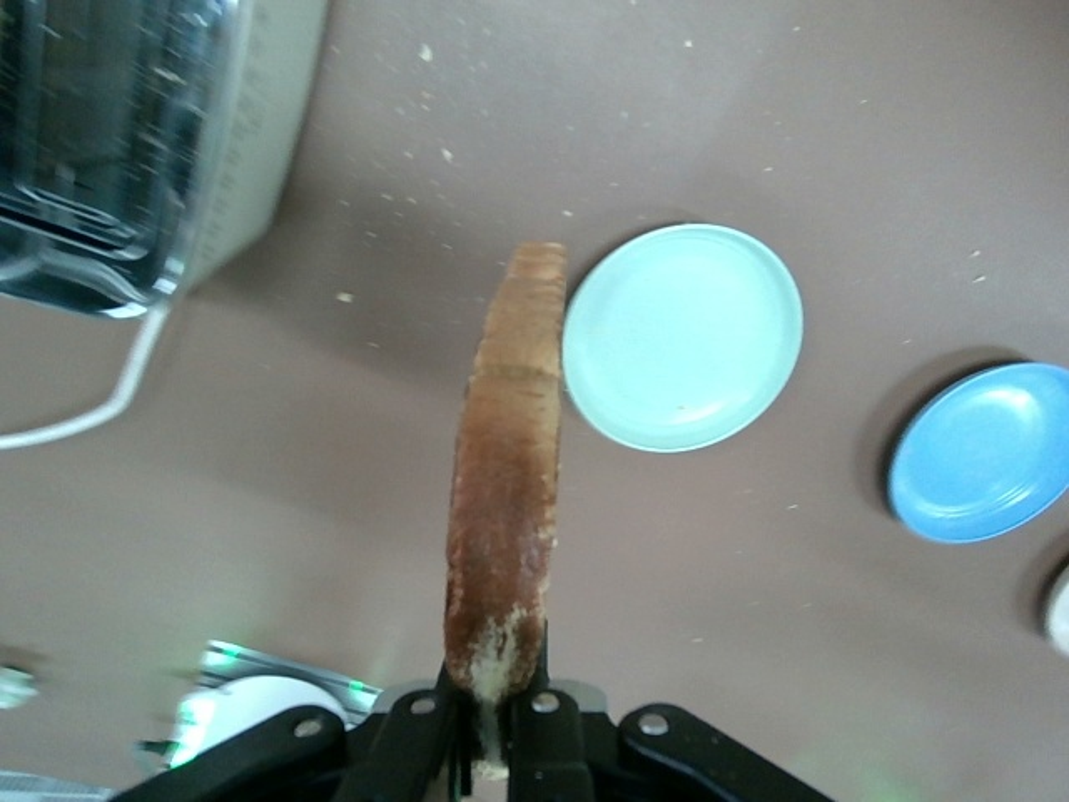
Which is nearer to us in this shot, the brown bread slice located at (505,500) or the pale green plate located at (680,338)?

Closer: the brown bread slice

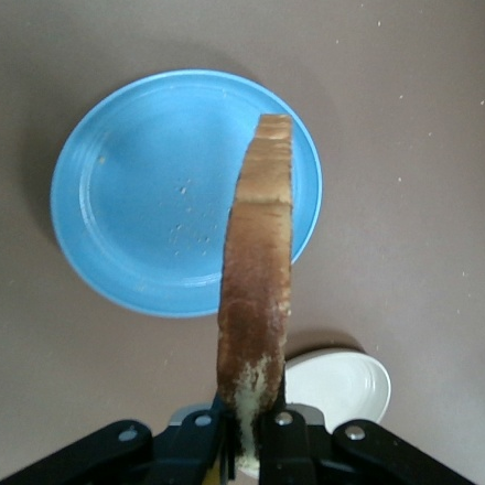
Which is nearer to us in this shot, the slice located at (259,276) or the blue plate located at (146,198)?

Closer: the slice

